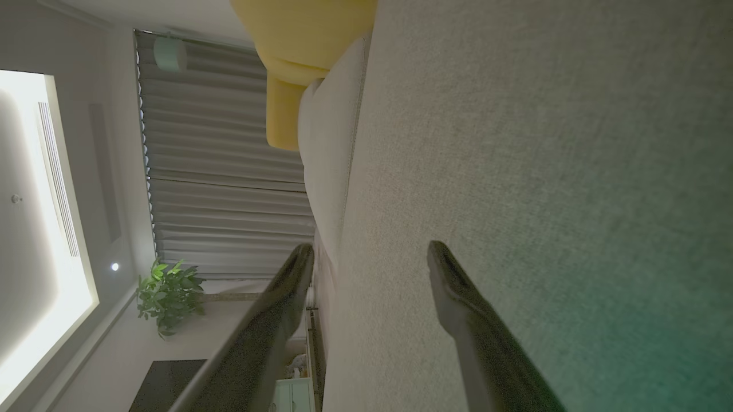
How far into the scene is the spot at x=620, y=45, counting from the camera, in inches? It's roughly 3.2 inches from the lens.
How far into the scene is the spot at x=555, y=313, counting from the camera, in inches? It's roughly 3.9 inches from the lens.
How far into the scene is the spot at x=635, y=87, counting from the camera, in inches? It's roughly 3.1 inches from the lens.
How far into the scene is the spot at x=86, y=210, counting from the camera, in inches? It's roughly 106.7 inches from the lens.
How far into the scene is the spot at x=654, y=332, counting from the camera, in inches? It's roughly 2.8 inches from the lens.
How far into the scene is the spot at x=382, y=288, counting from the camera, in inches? It's roughly 9.0 inches from the lens.
